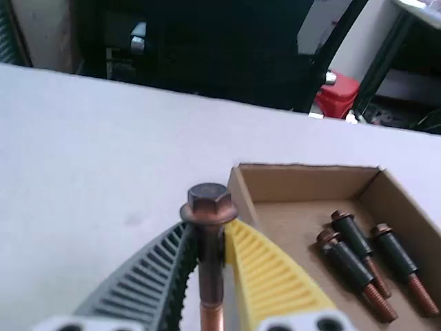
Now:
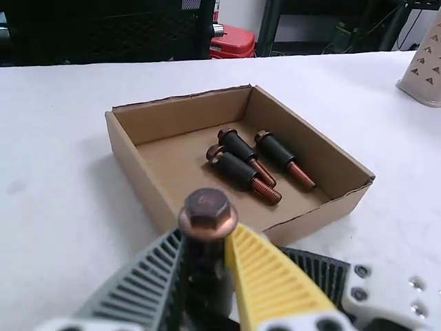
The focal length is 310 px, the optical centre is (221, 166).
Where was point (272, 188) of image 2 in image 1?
[387, 301]
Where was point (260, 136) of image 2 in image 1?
[380, 231]
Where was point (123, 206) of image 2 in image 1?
hidden
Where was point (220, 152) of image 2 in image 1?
[335, 239]
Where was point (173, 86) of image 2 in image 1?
[287, 141]
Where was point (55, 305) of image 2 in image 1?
out of view
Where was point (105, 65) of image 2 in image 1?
[226, 104]
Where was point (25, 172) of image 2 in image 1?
[142, 203]
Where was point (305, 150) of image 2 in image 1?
[431, 264]
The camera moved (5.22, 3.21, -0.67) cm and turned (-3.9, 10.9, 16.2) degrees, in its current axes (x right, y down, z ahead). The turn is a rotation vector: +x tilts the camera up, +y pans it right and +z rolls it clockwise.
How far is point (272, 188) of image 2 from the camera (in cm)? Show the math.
Same point in image 1: (387, 301)
Lens distortion: small
Without the rotation = (387, 301) rotated by (3.9, -10.9, -16.2) degrees = (340, 229)
Disparity in x = 340 - 272 = 68 px
Pixels from centre = 340 - 221 = 119 px
Depth = (focal length * move right - pixels from centre * move ahead) / disparity = (310 * 5.22 - 119 * (-0.67)) / 68 = (1618.2 - (-79.73)) / 68 = 1697.93 / 68 = 25.0 cm
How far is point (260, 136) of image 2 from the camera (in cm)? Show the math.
Same point in image 1: (380, 231)
Lens distortion: small
Without the rotation = (380, 231) rotated by (3.9, -10.9, -16.2) degrees = (319, 170)
Disparity in x = 319 - 260 = 59 px
Pixels from centre = 319 - 221 = 98 px
Depth = (focal length * move right - pixels from centre * move ahead) / disparity = (310 * 5.22 - 98 * (-0.67)) / 59 = (1618.2 - (-65.66)) / 59 = 1683.86 / 59 = 28.5 cm
